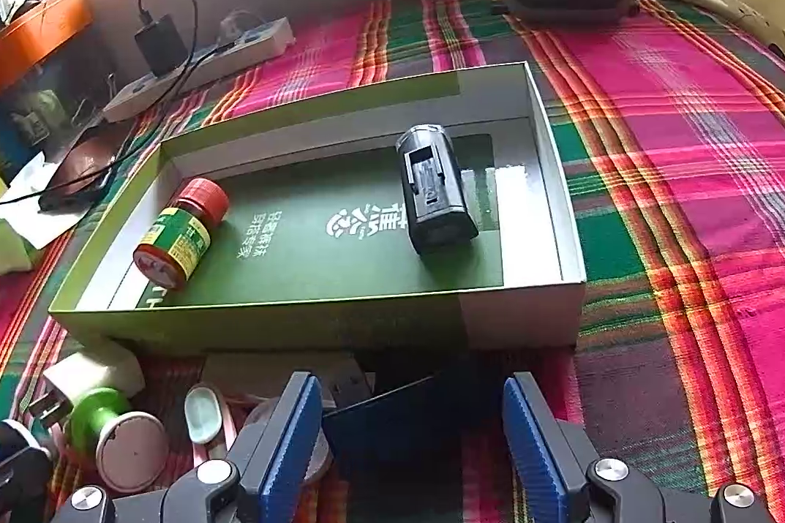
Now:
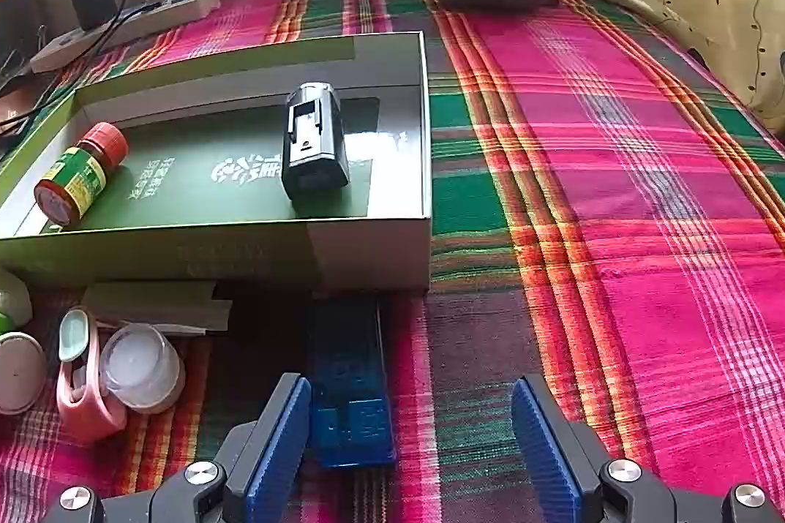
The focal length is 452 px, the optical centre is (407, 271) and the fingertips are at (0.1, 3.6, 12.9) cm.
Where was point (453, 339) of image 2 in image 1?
[604, 397]
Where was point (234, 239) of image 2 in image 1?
[374, 309]
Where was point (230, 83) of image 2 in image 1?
[328, 127]
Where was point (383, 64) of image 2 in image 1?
[490, 98]
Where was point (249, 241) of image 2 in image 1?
[390, 310]
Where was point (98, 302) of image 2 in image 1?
[222, 375]
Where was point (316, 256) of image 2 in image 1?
[465, 325]
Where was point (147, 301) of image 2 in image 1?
[276, 373]
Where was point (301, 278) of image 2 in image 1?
[445, 343]
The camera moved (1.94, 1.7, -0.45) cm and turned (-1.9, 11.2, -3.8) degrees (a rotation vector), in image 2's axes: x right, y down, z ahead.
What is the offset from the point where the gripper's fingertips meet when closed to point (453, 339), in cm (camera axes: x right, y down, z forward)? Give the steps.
Same point in image 1: (604, 397)
Lens distortion: too large to triangulate
Depth: about 14.7 cm
Right of the camera = (x - centre x) * depth / focal length = (453 - 407) * 14.7 / 452 = 1.5 cm
Down from the camera = (y - centre y) * depth / focal length = (339 - 271) * 14.7 / 452 = 2.2 cm
From the fingertips = (right, down, depth) - fingertips = (1.5, 2.2, 14.7) - (0.1, 3.6, 12.9) = (1.4, -1.4, 1.8) cm
Would closing now pinch that exact spot? no
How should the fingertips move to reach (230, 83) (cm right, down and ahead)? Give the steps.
Same point in image 1: (328, 127)
Lens distortion: too large to triangulate
Depth: about 23.9 cm
Right of the camera: about -10.6 cm
Down from the camera: about -11.3 cm
From the fingertips = (right, down, depth) - fingertips = (-10.6, -11.3, 23.9) - (0.1, 3.6, 12.9) = (-10.7, -14.9, 11.0) cm
Would closing now pinch that exact spot? no
